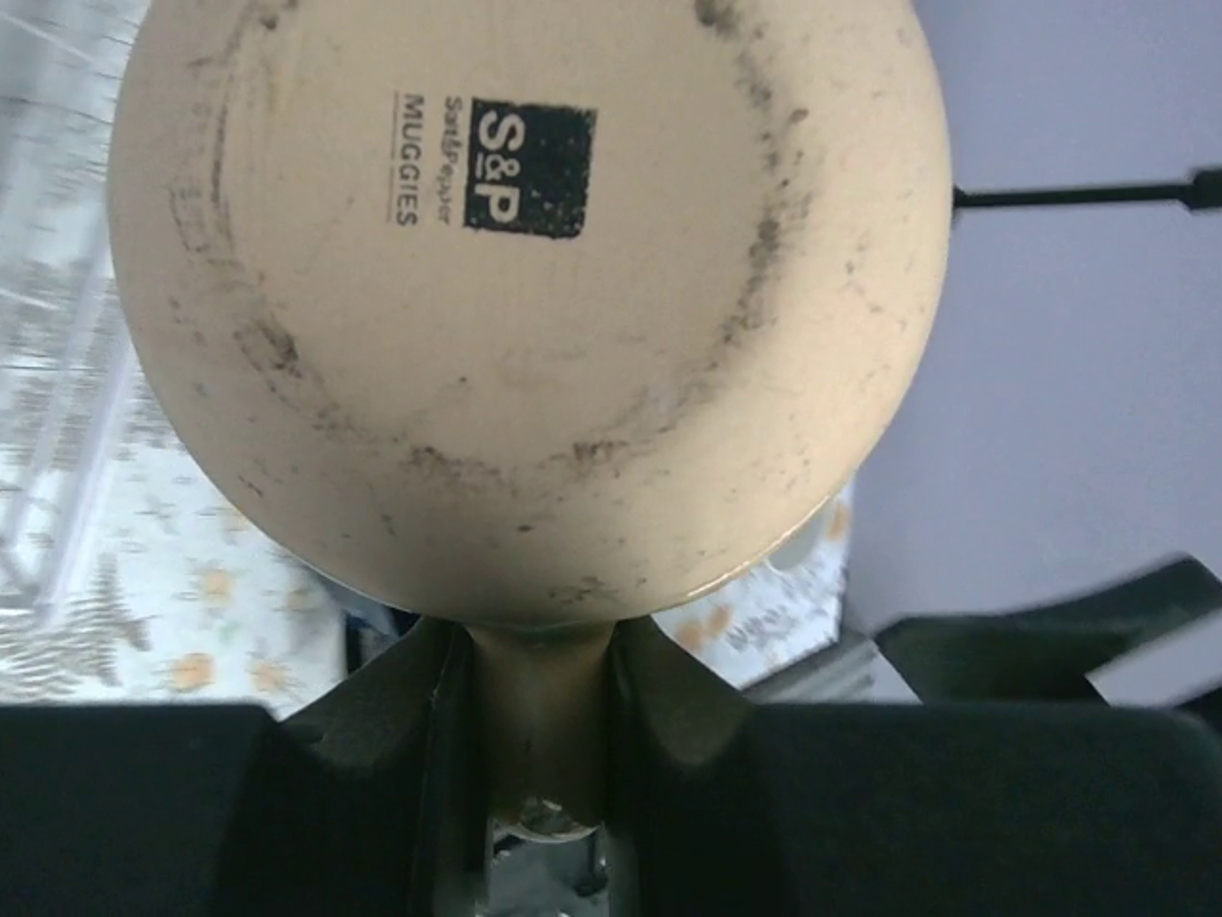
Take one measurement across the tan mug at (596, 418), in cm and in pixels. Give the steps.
Real size ≈ 7.7 cm
Opposite edges: (168, 418), (890, 418)
Apparent size = 890 - 168 = 722 px
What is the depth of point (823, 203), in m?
0.075
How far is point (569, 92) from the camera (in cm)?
7.4
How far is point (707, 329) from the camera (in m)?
0.075
